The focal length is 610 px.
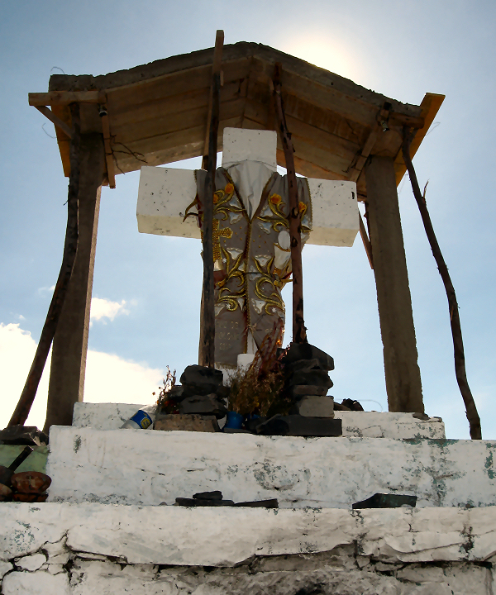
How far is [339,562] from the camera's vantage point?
254 cm

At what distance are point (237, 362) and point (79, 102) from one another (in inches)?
121

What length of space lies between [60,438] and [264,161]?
12.8 ft

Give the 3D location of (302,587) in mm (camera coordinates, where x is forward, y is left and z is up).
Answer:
(2467, -220, -1178)

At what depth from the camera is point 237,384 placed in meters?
4.14

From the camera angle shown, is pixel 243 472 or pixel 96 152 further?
pixel 96 152

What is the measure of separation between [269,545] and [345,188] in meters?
4.40

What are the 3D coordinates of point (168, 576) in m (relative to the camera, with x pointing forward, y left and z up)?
(2.44, 0.32, -1.12)

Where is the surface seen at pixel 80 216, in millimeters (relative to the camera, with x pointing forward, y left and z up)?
(5715, 1576, 767)

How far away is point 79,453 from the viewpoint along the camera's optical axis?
3.18 metres

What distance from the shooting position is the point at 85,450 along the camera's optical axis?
3.19m

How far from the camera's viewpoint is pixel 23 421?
4457 mm

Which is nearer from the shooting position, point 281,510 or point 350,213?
point 281,510

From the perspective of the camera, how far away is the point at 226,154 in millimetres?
6246

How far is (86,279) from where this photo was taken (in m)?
5.45

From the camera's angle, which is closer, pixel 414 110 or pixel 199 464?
pixel 199 464

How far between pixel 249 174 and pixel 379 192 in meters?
1.46

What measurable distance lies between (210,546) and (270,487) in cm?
76

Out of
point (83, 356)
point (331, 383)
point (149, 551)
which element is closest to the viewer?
point (149, 551)

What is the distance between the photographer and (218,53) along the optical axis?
597cm

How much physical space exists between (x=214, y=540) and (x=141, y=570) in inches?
12.3

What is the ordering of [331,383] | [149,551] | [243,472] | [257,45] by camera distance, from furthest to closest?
1. [257,45]
2. [331,383]
3. [243,472]
4. [149,551]

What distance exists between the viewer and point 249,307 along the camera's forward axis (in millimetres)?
5402
